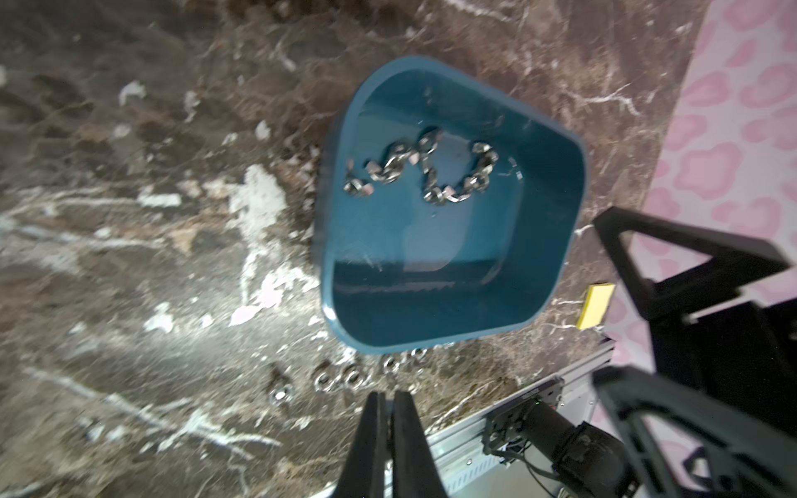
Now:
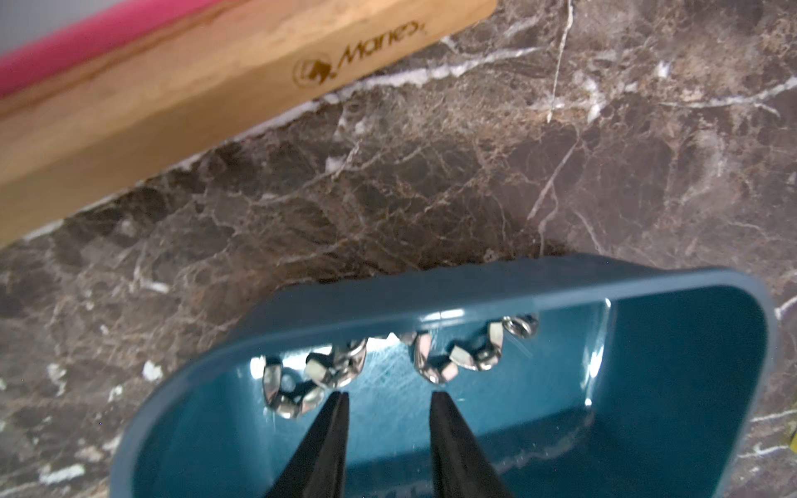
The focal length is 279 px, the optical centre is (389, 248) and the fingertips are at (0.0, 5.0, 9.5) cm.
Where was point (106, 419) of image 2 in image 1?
[215, 160]
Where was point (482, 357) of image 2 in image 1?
[459, 192]
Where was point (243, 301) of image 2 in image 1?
[338, 102]
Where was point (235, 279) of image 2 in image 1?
[338, 82]
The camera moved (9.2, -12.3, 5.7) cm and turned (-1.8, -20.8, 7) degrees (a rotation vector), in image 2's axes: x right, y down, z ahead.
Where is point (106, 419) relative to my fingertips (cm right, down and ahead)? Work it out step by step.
Same point in image 1: (215, 160)
Lens distortion: small
Without the rotation = (215, 160) rotated by (1.8, 20.8, -7) degrees = (325, 177)
Parallax in y = 177 - 419 = -242 px
Pixels from centre = 177 - 248 = -71 px
Depth = (focal length × move down - pixels from centre × move ahead) / parallax = (279 × (-12.3) - (-71) × 5.7) / (-242) = (-3431.7 - (-404.7)) / (-242) = -3027 / (-242) = 12.5 cm
Right of the camera ≈ -12.7 cm
Down from the camera ≈ 7.2 cm
From the fingertips = (right, down, depth) - fingertips = (-12.7, 7.2, 12.5) - (0.0, 5.0, 9.5) = (-12.7, 2.2, 3.0) cm
Between the fingers? no
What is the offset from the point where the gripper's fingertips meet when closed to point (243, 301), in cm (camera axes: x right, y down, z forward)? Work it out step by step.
Same point in image 1: (338, 102)
Lens distortion: small, but non-square pixels can throw off triangulation
Estimated depth ≈ 13.2 cm
Right of the camera ≈ -6.9 cm
Down from the camera ≈ 2.3 cm
From the fingertips = (right, down, depth) - fingertips = (-6.9, 2.3, 13.2) - (0.0, 5.0, 9.5) = (-6.9, -2.7, 3.7) cm
Between the fingers? no
